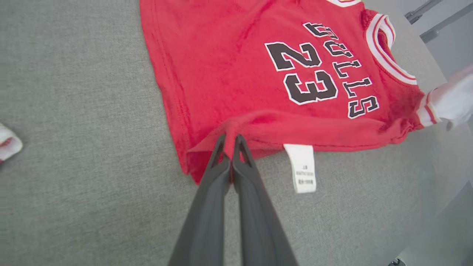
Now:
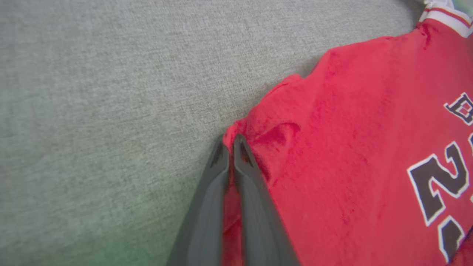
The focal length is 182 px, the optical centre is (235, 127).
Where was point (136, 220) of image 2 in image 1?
[137, 95]
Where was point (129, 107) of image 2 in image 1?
[140, 49]
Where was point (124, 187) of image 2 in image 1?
[133, 81]
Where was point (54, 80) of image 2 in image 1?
[105, 33]
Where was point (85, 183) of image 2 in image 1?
[115, 76]
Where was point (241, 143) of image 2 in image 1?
on the gripper
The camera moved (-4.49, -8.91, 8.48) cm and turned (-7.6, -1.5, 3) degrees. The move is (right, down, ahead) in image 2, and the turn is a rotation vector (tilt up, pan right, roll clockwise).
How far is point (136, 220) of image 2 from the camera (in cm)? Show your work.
In image 1: (137, 95)
Lens distortion: small
Without the rotation = (137, 95) rotated by (7.6, 1.5, -3) degrees = (138, 75)
Disparity in y = 75 - 220 = -145 px
Pixels from centre = 75 - 127 = -52 px
Depth = (focal length * move down - pixels from centre * move ahead) / disparity = (182 * (-8.91) - (-52) * 8.48) / (-145) = (-1621.62 - (-440.96)) / (-145) = -1180.66 / (-145) = 8.1 cm
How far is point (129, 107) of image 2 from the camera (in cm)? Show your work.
In image 1: (140, 49)
Lens distortion: small
Without the rotation = (140, 49) rotated by (7.6, 1.5, -3) degrees = (135, 25)
Disparity in y = 25 - 107 = -82 px
Pixels from centre = 25 - 127 = -102 px
Depth = (focal length * move down - pixels from centre * move ahead) / disparity = (182 * (-8.91) - (-102) * 8.48) / (-82) = (-1621.62 - (-864.96)) / (-82) = -756.66 / (-82) = 9.2 cm
